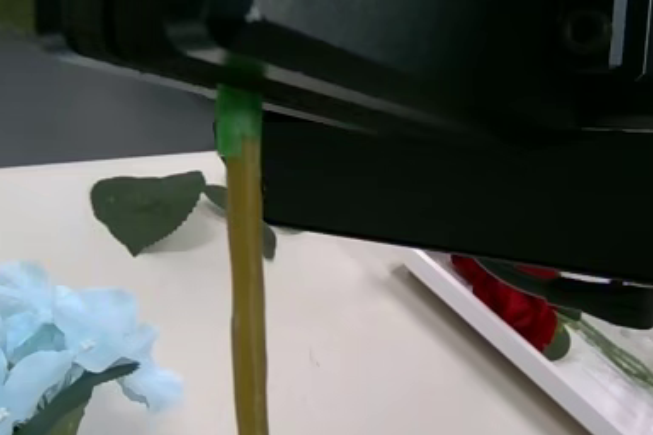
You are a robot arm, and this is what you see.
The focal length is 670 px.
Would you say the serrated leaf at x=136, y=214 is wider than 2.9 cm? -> Yep
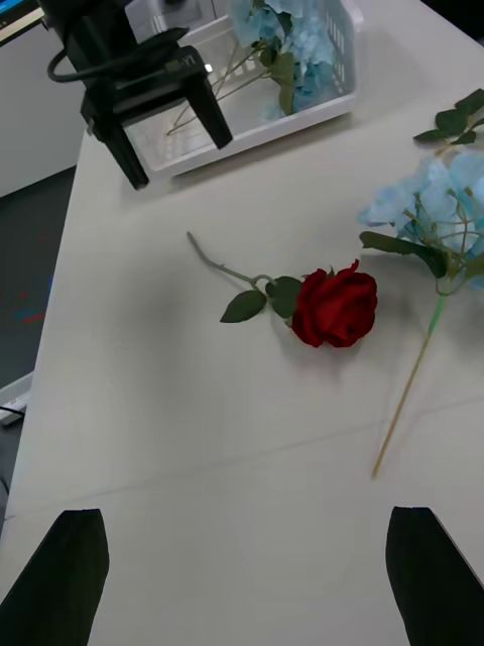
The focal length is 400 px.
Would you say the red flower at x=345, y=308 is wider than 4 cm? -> Yep
